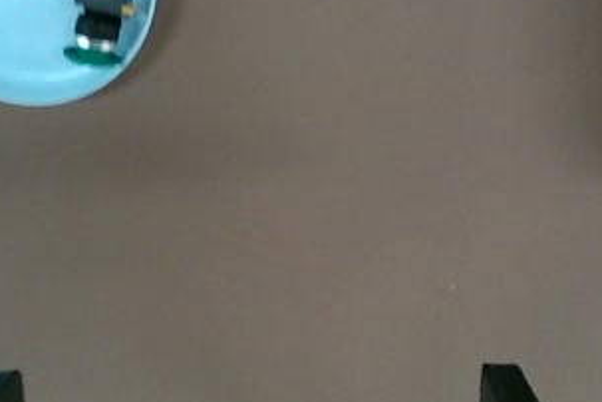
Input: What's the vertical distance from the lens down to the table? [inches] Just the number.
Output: 20.2
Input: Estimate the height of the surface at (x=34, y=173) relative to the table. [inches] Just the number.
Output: 0.0
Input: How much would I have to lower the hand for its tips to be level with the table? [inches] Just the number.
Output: 14.8
